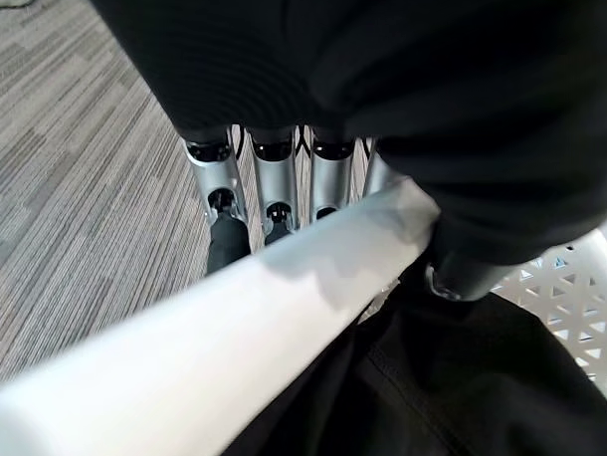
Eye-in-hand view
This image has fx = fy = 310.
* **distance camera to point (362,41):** 5 centimeters.
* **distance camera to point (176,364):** 6 centimeters.
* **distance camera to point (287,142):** 13 centimeters.
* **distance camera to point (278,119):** 8 centimeters.
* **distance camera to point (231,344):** 7 centimeters.
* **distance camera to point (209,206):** 13 centimeters.
